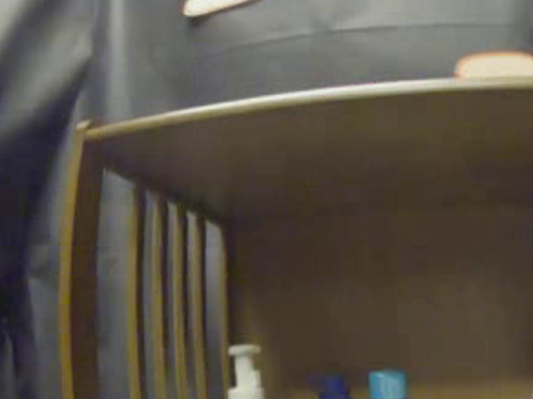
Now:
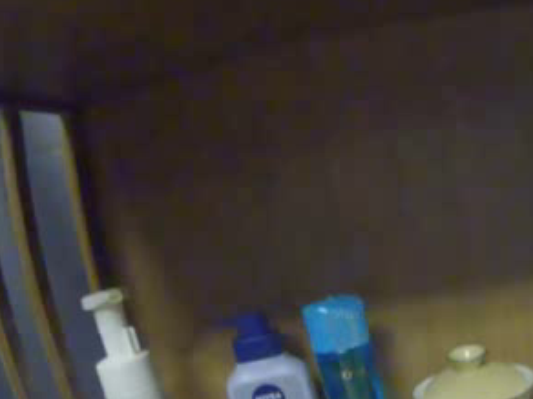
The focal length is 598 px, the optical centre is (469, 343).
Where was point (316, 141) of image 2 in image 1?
[385, 276]
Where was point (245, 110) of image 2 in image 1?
[343, 250]
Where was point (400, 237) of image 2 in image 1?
[428, 341]
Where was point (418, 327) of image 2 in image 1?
[432, 398]
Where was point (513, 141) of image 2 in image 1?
[503, 289]
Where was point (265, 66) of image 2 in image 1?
[359, 224]
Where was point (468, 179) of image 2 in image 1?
[473, 310]
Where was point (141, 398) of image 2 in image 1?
out of view
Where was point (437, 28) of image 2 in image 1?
[466, 214]
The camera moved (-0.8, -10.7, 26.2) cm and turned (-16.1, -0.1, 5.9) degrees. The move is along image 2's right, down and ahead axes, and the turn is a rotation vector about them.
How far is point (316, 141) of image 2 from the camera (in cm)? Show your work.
In image 1: (385, 276)
Lens distortion: too large to triangulate
Depth ≈ 41.2 cm
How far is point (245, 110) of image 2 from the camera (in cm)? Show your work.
In image 1: (343, 250)
Lens distortion: too large to triangulate
Depth ≈ 40.2 cm
